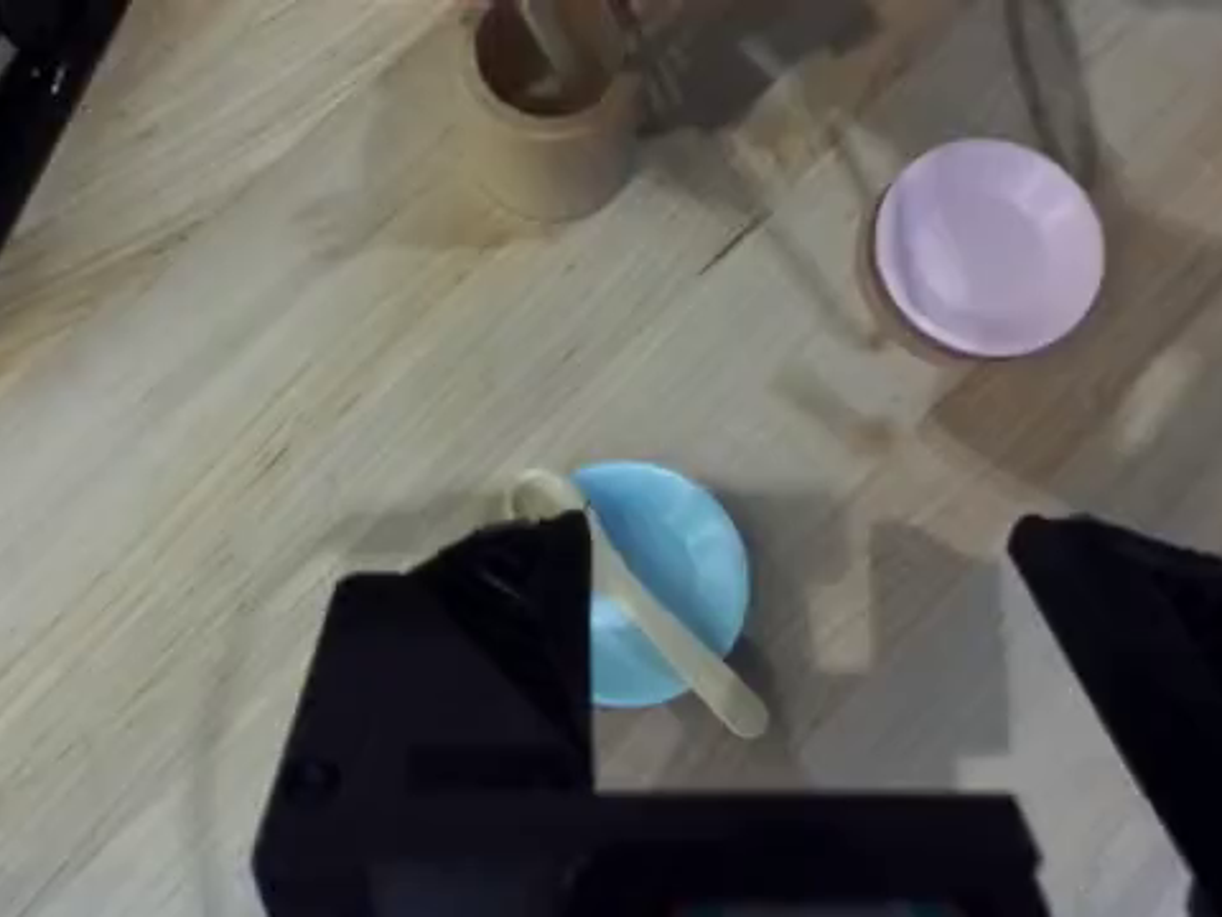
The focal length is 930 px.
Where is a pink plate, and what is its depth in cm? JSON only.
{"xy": [986, 248], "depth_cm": 32.9}
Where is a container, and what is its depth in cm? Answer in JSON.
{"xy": [546, 133], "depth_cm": 27.5}
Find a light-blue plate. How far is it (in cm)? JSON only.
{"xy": [675, 551], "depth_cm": 30.6}
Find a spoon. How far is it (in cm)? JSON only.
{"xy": [635, 604], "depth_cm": 29.0}
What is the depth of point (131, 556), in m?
0.308
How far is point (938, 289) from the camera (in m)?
0.326
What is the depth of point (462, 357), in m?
0.323
